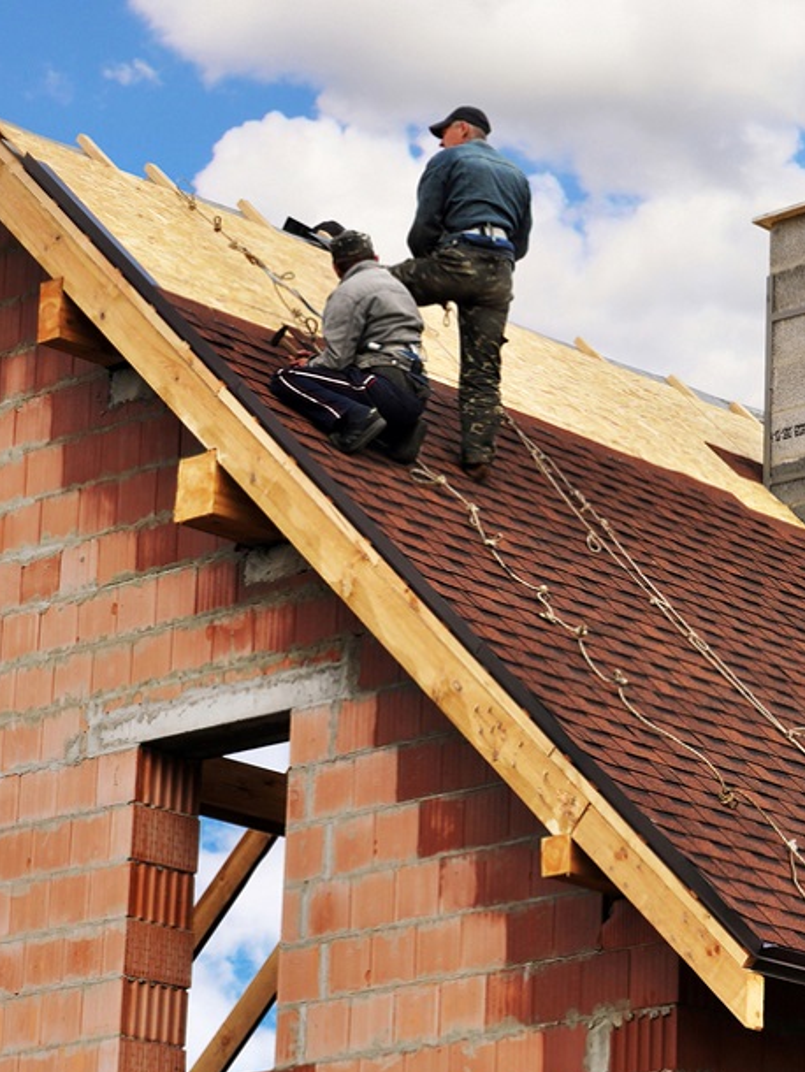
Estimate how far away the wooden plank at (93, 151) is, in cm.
1635.9
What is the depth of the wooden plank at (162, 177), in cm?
1642.2
